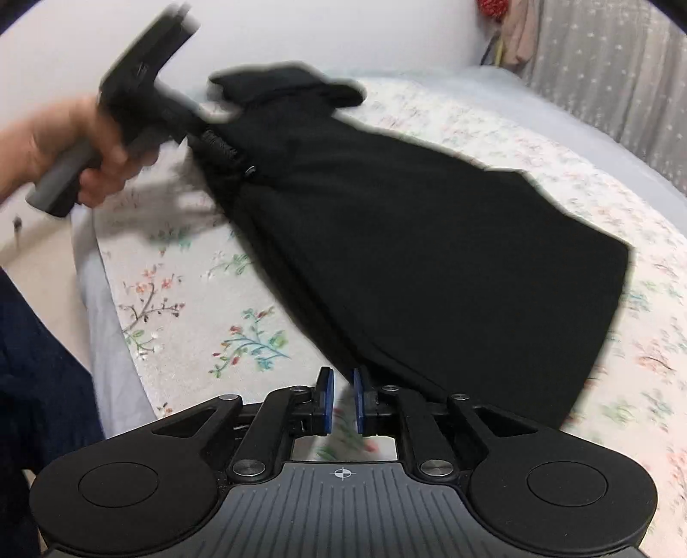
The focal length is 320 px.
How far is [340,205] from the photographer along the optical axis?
0.23 m

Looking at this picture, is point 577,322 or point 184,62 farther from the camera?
point 184,62

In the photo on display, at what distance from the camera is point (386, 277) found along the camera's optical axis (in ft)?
0.62

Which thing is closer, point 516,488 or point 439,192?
point 516,488

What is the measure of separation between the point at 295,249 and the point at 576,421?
199 mm

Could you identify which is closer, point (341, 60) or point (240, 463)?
point (240, 463)

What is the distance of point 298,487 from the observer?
0.05 meters

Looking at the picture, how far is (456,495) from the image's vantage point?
0.155 feet

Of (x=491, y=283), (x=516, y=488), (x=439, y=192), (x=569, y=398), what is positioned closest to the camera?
(x=516, y=488)

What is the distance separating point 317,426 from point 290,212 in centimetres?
17.0

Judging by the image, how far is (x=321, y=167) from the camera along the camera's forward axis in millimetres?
271

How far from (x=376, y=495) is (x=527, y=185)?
33.0cm

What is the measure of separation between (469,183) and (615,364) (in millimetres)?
201

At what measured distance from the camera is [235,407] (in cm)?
8.2

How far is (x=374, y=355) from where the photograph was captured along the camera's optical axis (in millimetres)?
149

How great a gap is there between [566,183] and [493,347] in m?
0.32

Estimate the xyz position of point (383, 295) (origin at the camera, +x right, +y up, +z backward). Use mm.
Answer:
(21, 0, -179)

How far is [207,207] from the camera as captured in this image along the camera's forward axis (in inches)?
8.91

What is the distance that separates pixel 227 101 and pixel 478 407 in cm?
55.2

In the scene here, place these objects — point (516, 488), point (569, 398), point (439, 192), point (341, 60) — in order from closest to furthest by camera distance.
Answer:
point (516, 488)
point (569, 398)
point (439, 192)
point (341, 60)

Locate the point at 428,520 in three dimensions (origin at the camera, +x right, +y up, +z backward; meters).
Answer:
(0.014, -0.038, -0.043)

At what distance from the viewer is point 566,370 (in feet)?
0.50

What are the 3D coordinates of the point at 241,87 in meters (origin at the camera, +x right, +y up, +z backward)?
(-0.167, 0.329, -0.407)
